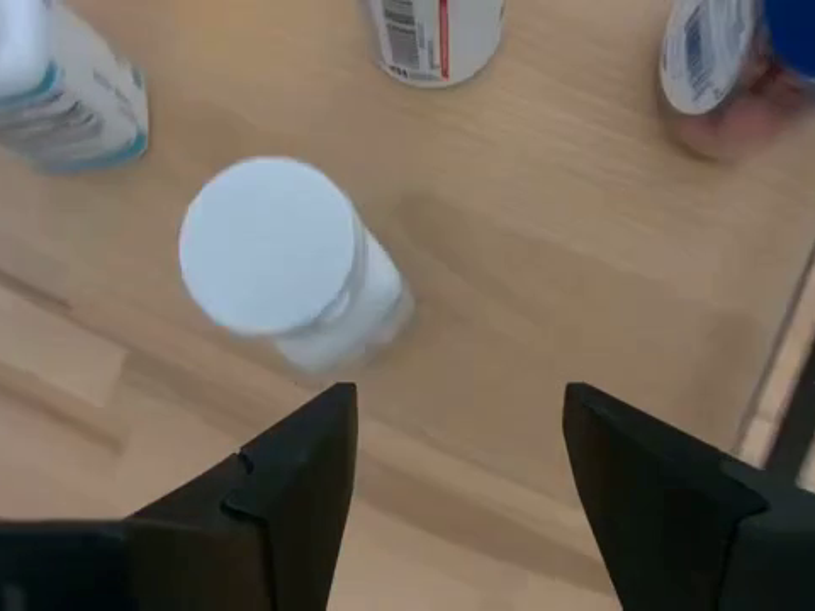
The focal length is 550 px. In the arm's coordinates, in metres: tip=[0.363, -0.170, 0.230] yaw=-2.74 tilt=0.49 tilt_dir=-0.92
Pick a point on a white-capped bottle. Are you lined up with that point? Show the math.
White-capped bottle: pixel (437, 34)
Going straight down, the gripper lands at: (477, 389)
Offset right in the picture ~ -0.011 m
Offset up in the picture ~ 0.109 m
Picture right, in the arm's axes = (cos(yaw), sin(yaw)) = (cos(-2.74), sin(-2.74)) = (-0.920, -0.391)
Picture up, in the arm's axes = (-sin(yaw), cos(yaw)) = (0.391, -0.920)
Move = offset right * picture right + offset up * picture up = -0.011 * (-0.920, -0.391) + 0.109 * (0.391, -0.920) = (0.053, -0.096) m
New position = tip + move = (0.363, -0.170) + (0.053, -0.096) = (0.416, -0.266) m
Length of the move = sqrt(0.053**2 + (-0.096)**2) = 0.110 m
Lined up (within 0.02 m)? 0.110 >= 0.02, so no
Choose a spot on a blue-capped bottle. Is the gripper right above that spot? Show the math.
Blue-capped bottle: pixel (768, 60)
Going straight down, the gripper lands at: (477, 389)
Offset right in the picture ~ 0.073 m
Offset up in the picture ~ 0.083 m
Picture right, in the arm's axes = (cos(yaw), sin(yaw)) = (cos(-2.74), sin(-2.74)) = (-0.920, -0.391)
Picture up, in the arm's axes = (-sin(yaw), cos(yaw)) = (0.391, -0.920)
Move = offset right * picture right + offset up * picture up = 0.073 * (-0.920, -0.391) + 0.083 * (0.391, -0.920) = (-0.035, -0.105) m
New position = tip + move = (0.363, -0.170) + (-0.035, -0.105) = (0.328, -0.275) m
Length of the move = sqrt((-0.035)**2 + (-0.105)**2) = 0.111 m
Lined up (within 0.02 m)? 0.111 >= 0.02, so no
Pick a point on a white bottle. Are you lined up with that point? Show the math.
White bottle: pixel (2, 67)
Going straight down, the gripper lands at: (477, 389)
Offset right in the picture ~ -0.128 m
Offset up in the picture ~ 0.088 m
Picture right, in the arm's axes = (cos(yaw), sin(yaw)) = (cos(-2.74), sin(-2.74)) = (-0.920, -0.391)
Picture up, in the arm's axes = (-sin(yaw), cos(yaw)) = (0.391, -0.920)
Move = offset right * picture right + offset up * picture up = -0.128 * (-0.920, -0.391) + 0.088 * (0.391, -0.920) = (0.152, -0.031) m
New position = tip + move = (0.363, -0.170) + (0.152, -0.031) = (0.515, -0.201) m
Length of the move = sqrt(0.152**2 + (-0.031)**2) = 0.155 m
Lined up (within 0.02 m)? 0.155 >= 0.02, so no
